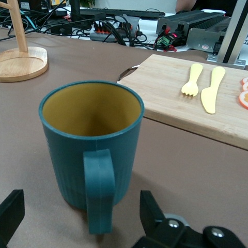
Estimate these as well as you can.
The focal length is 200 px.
the cup near [90, 139] lateral displacement (centimeters; count left as positive): -0.8
EE-frame vertical error the cup near [90, 139] (centimeters; count down as positive): -5.7
